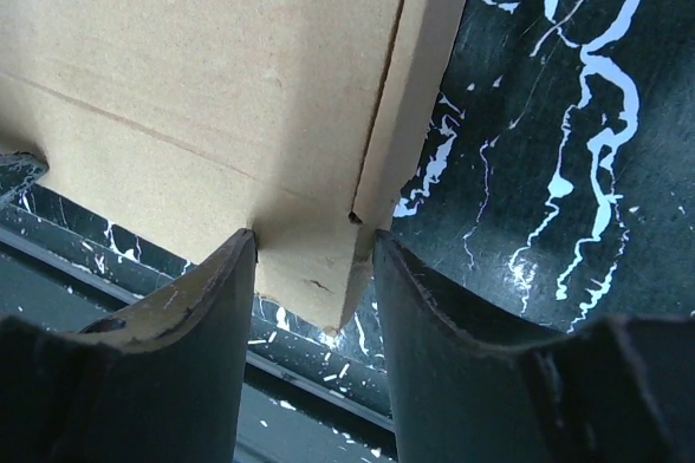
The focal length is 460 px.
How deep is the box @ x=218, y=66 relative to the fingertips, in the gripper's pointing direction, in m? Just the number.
0.031
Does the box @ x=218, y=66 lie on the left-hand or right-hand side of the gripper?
left
